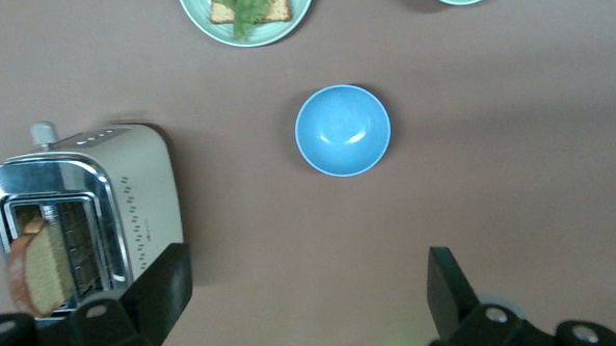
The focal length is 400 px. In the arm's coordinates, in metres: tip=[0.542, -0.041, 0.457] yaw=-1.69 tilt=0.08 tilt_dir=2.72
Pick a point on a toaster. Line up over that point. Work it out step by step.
Toaster: at (102, 184)
Spot straight below the gripper: (335, 109)
Gap right in the picture: about -0.273 m
Gap up in the picture: about -0.063 m
Picture right, in the arm's axes = (cos(yaw), sin(yaw)) = (cos(-1.69), sin(-1.69)) = (-0.119, -0.993)
Picture up, in the arm's axes = (-sin(yaw), cos(yaw)) = (0.993, -0.119)
Move = gap right * picture right + gap up * picture up = -0.273 * (-0.119, -0.993) + (-0.063) * (0.993, -0.119) = (-0.030, 0.279) m
Target = tip + move = (0.542, -0.041) + (-0.030, 0.279) = (0.512, 0.238) m
Length of the move = sqrt((-0.030)^2 + 0.279^2) = 0.281 m
Lined up already (within 0.02 m)? 0.281 >= 0.02, so no
